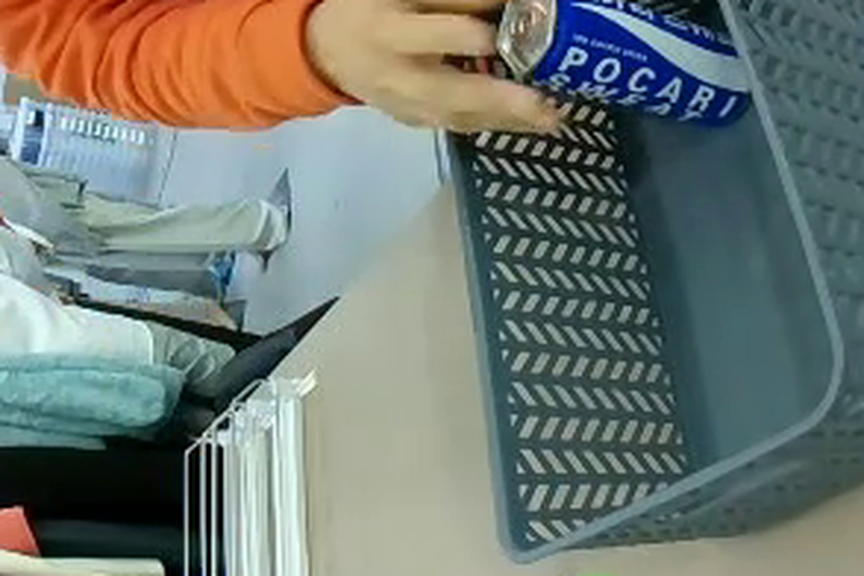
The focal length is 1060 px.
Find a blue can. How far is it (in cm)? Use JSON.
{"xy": [571, 39], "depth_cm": 48.9}
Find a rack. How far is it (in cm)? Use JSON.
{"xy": [245, 471], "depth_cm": 134.1}
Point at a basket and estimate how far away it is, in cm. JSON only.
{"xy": [733, 318], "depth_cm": 53.0}
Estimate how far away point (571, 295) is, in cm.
55.6
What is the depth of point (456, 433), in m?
0.84
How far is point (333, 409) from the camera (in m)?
1.11
